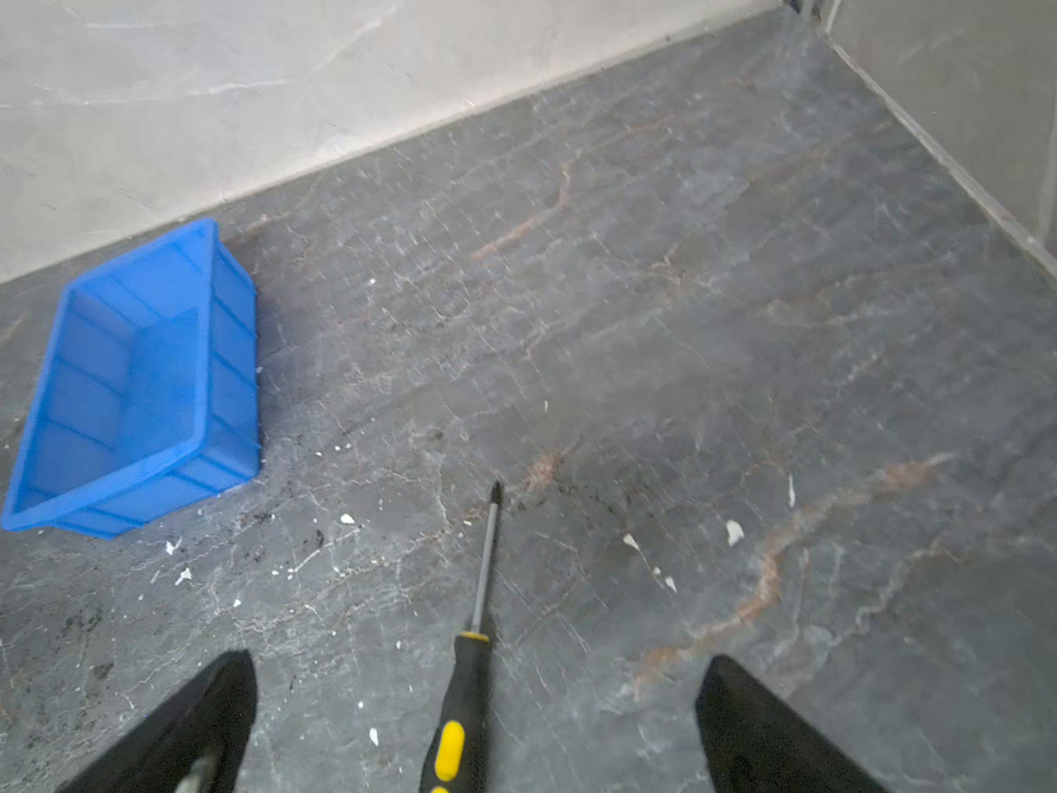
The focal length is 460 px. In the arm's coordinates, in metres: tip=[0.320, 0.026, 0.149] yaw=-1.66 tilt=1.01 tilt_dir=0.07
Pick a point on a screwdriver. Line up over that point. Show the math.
Screwdriver: pixel (456, 754)
Spot straight below the gripper: (554, 683)
Gap right in the picture ≈ -0.041 m
Gap up in the picture ≈ -0.024 m
Picture right, in the arm's axes = (cos(yaw), sin(yaw)) = (cos(-1.66), sin(-1.66)) = (-0.089, -0.996)
Picture up, in the arm's axes = (-sin(yaw), cos(yaw)) = (0.996, -0.089)
Move = gap right * picture right + gap up * picture up = -0.041 * (-0.089, -0.996) + (-0.024) * (0.996, -0.089) = (-0.020, 0.043) m
Target = tip + move = (0.320, 0.026) + (-0.020, 0.043) = (0.300, 0.069) m
Distance to move = sqrt((-0.020)^2 + 0.043^2) = 0.047 m
Lined up to begin with (within 0.02 m)? 0.047 >= 0.02, so no
